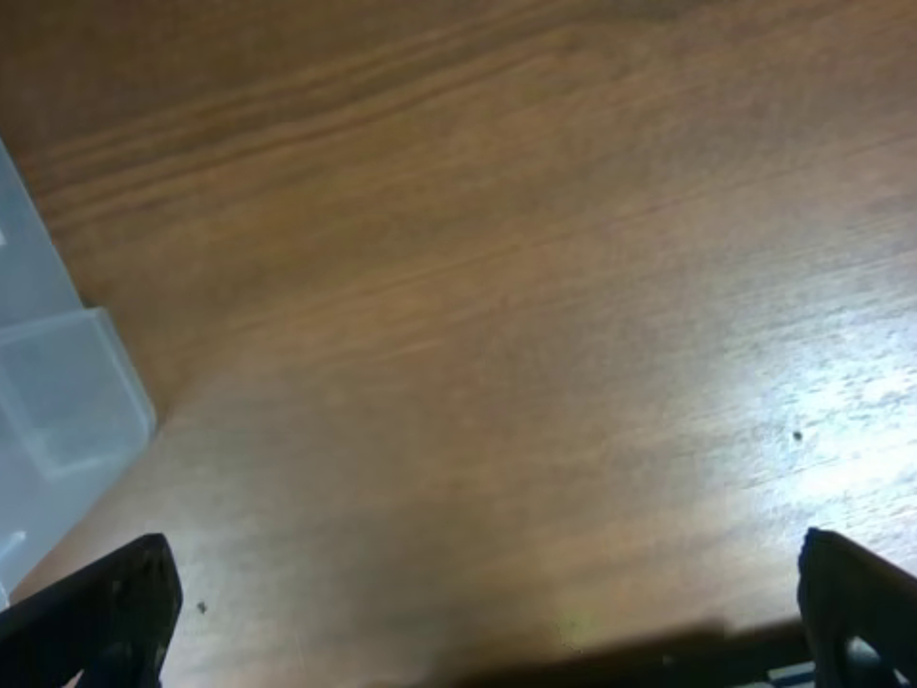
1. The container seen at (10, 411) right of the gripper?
no
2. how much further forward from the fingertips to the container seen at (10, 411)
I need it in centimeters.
Roughly 19.5 centimeters.
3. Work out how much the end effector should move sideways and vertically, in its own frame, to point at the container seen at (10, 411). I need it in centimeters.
Left 23.6 centimeters, down 9.0 centimeters.
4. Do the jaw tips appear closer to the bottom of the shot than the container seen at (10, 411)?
Yes.
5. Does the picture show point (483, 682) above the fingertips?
No.
